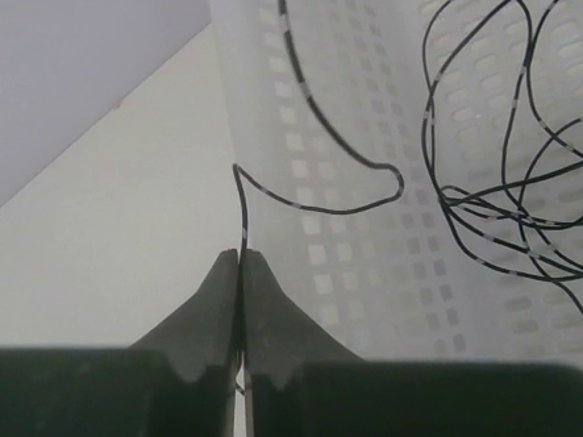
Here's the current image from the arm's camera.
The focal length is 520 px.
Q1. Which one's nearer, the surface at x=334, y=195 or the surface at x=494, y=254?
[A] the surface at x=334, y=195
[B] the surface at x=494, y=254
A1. [A]

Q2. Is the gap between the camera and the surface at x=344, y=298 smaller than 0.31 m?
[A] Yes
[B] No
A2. [A]

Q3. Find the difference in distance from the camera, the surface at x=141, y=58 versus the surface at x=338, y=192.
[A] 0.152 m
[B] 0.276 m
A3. [A]

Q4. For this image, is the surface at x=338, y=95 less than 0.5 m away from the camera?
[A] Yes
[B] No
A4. [A]

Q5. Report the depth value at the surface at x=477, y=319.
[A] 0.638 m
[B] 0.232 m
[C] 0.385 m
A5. [B]

